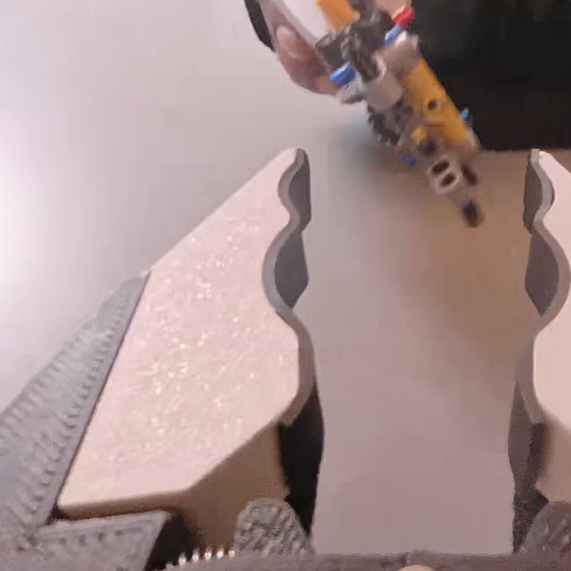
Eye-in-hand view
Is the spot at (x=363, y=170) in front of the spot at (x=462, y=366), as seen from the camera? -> No
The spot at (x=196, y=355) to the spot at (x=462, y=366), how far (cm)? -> 16.1
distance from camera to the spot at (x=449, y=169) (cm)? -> 14.6
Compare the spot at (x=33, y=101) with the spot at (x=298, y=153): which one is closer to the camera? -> spot at (x=298, y=153)
